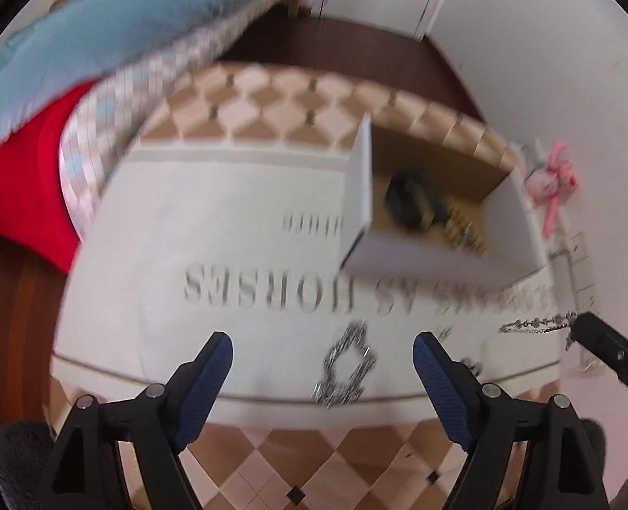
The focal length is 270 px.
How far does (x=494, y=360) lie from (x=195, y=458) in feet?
0.934

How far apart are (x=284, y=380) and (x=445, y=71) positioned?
2.018 metres

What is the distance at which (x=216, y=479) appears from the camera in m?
0.146

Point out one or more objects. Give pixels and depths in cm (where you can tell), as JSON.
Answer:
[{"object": "thin silver chain", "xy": [537, 325]}, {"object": "cream cloth", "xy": [186, 208], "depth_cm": 23.4}]

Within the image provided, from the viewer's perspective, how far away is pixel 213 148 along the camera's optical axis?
0.876 ft

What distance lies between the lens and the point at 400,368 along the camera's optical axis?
204 mm

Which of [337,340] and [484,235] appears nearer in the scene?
[337,340]

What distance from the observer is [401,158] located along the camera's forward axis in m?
0.253

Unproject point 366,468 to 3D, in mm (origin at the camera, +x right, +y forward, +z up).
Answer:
(41, 165, -170)

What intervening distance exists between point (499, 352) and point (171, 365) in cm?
30.5

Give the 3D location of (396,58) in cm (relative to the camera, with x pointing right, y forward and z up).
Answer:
(51.4, 135.2, 126.1)

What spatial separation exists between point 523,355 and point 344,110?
370mm

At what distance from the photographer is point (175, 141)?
0.870 feet

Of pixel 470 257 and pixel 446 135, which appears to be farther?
pixel 446 135

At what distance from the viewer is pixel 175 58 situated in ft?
1.122

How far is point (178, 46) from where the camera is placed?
1.143ft

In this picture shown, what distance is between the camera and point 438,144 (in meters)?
0.228

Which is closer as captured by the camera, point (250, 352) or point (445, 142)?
point (250, 352)
